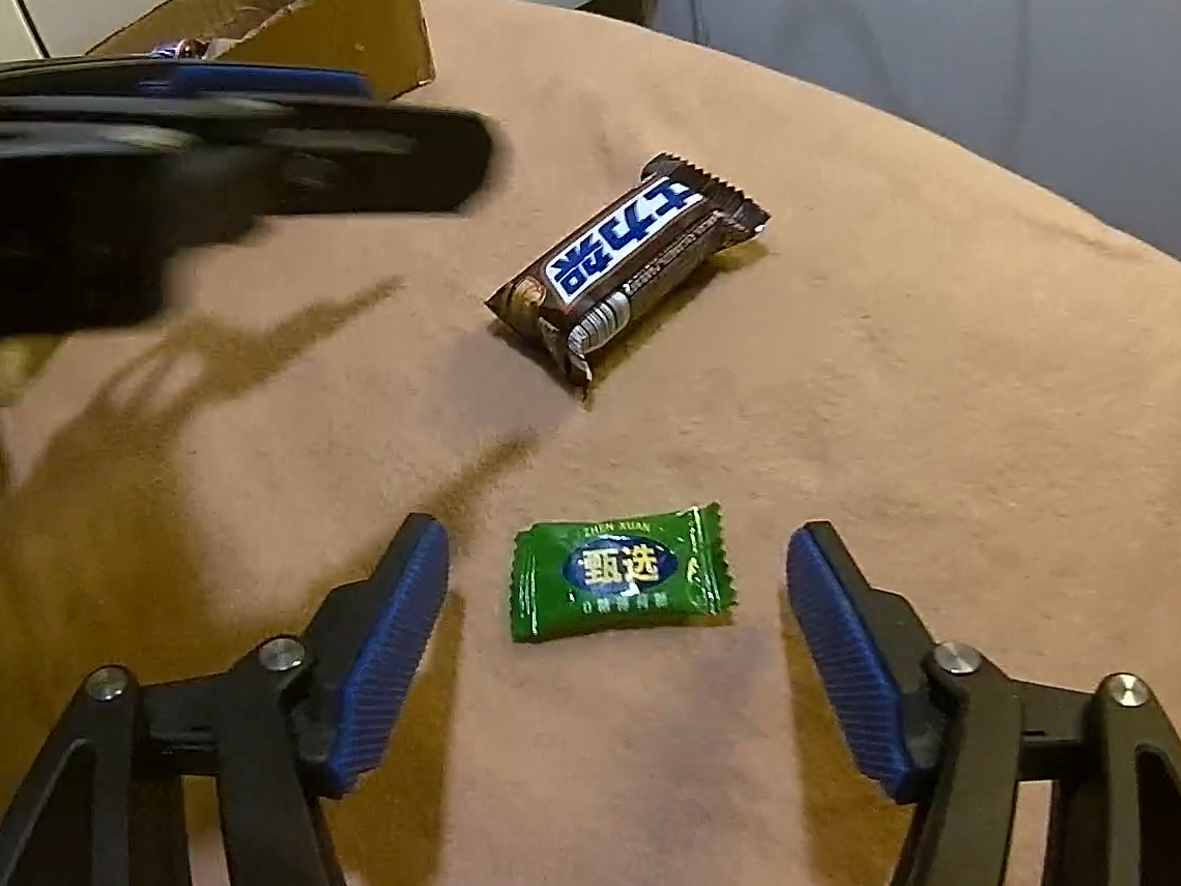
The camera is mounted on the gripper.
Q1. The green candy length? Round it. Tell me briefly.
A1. My estimate is 5 centimeters.

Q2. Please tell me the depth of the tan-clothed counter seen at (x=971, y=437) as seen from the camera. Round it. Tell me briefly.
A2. 14 centimeters, roughly.

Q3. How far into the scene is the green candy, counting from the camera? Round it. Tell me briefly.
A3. The camera is 13 centimeters from the green candy.

